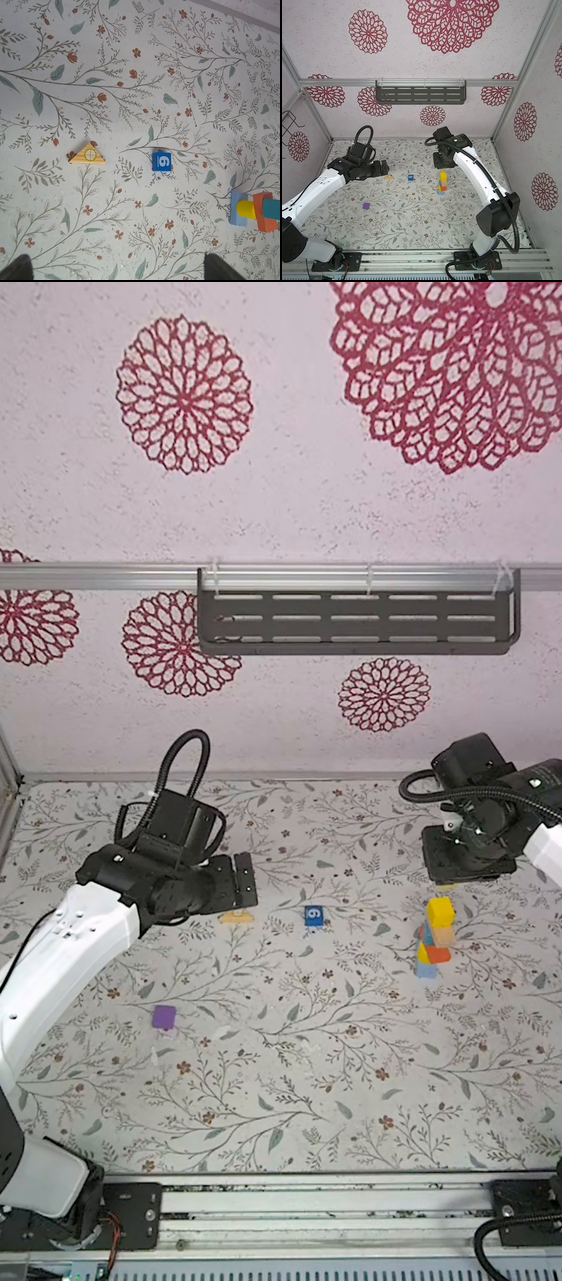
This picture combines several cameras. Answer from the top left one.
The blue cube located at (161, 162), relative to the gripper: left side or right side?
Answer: right
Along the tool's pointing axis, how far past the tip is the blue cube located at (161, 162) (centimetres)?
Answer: 21.5
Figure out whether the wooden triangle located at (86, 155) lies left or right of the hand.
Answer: left
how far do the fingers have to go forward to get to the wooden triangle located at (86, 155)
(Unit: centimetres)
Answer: 18.7
